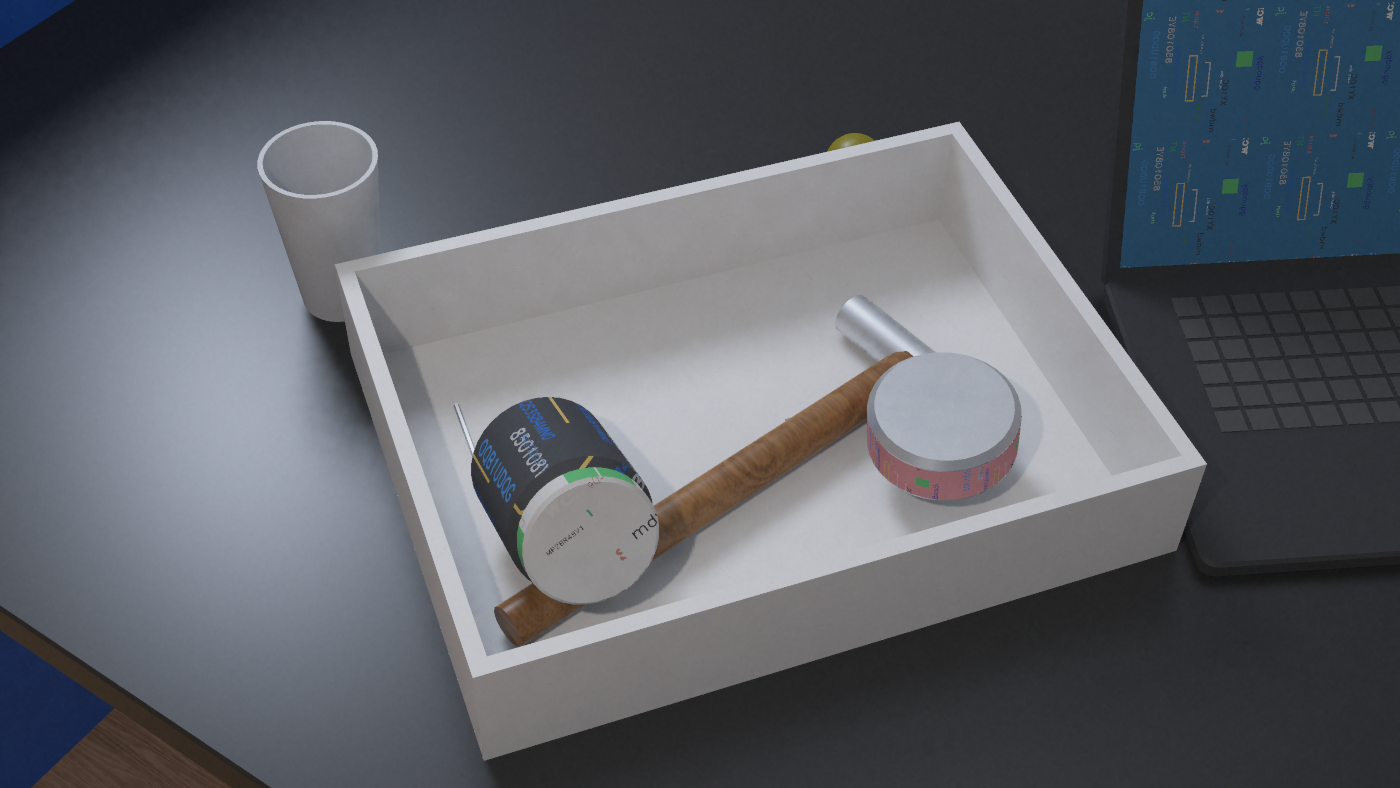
Measure pixel (x=867, y=462) to the jar at (x=565, y=500), straight line. Answer: ~22 centimetres
Find the depth of the can at (x=943, y=426). Answer: ~98 centimetres
Can you tell how far the cup at (x=323, y=217) is from the camera? Answer: ~104 centimetres
Which is further off, pixel (x=988, y=249) or the jar at (x=565, y=500)? Answer: Pixel (x=988, y=249)
From the viewpoint of this shot, is pixel (x=38, y=322) under 200 centimetres away? Yes or no? Answer: Yes
From this vantage point, how far off is pixel (x=1004, y=445)? Answer: ~98 centimetres
Tell me the distance between pixel (x=38, y=322) and the cup at (x=323, y=217). Answer: ~21 centimetres
